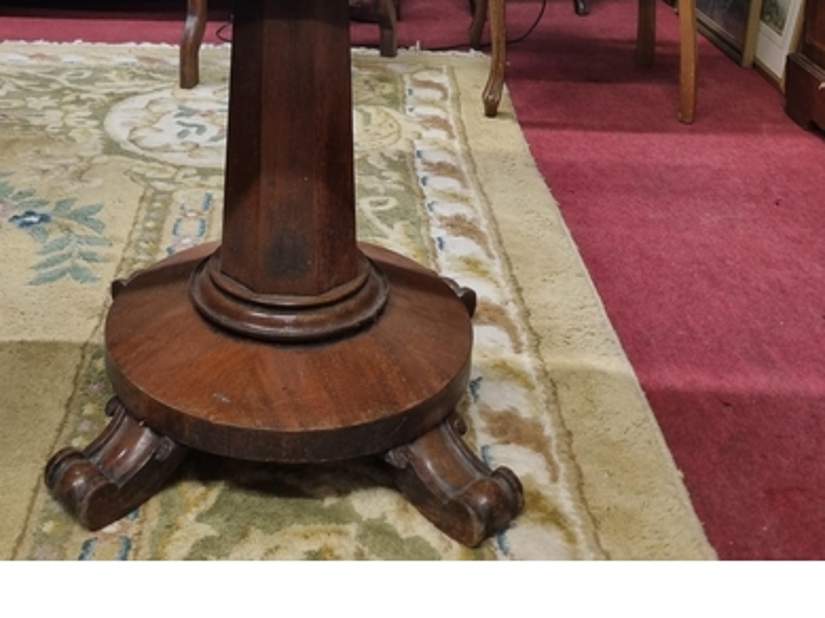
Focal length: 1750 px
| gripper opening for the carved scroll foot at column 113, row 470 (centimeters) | 8.7 |
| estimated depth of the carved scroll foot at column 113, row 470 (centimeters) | 191.4 |
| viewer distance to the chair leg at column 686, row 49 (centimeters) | 300.8 |
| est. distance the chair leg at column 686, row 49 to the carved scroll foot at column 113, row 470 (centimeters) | 149.3 |
